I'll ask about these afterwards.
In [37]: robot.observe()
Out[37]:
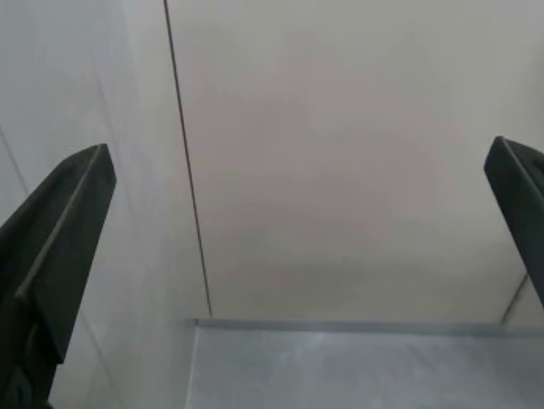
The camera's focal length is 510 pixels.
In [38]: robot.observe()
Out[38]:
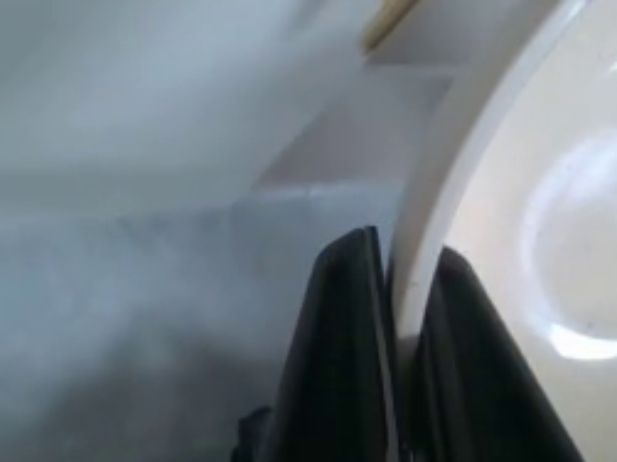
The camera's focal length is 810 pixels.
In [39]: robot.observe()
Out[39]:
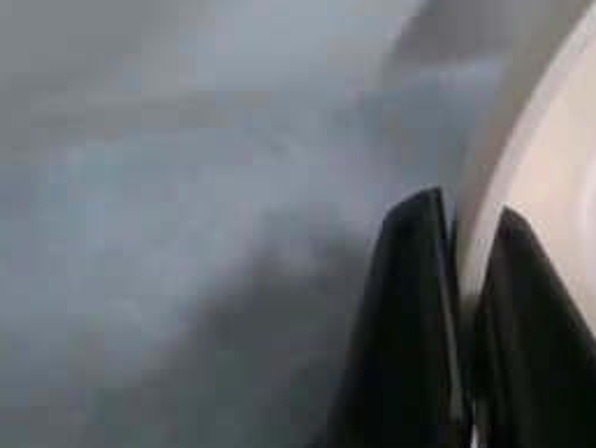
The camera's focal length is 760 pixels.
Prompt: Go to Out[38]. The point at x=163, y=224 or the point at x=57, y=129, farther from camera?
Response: point at x=163, y=224

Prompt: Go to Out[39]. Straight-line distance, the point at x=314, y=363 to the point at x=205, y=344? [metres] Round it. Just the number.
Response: 0.11

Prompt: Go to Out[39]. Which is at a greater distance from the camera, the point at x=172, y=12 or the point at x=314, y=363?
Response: point at x=314, y=363

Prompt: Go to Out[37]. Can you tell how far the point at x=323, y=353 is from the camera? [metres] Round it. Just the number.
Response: 0.80

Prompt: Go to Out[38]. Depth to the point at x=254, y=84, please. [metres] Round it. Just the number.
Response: 0.44

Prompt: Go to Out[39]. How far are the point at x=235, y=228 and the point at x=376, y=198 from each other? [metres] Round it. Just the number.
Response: 0.15

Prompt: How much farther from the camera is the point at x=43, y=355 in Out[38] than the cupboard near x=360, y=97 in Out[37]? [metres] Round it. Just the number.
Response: 0.39

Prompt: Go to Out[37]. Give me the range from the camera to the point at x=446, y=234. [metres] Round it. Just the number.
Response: 0.57

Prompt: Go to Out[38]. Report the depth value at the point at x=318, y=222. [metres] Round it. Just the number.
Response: 0.93

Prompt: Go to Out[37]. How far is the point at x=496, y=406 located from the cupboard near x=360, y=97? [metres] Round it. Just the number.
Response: 0.55

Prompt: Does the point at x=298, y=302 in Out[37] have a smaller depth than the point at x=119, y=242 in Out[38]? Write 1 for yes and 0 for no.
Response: 1

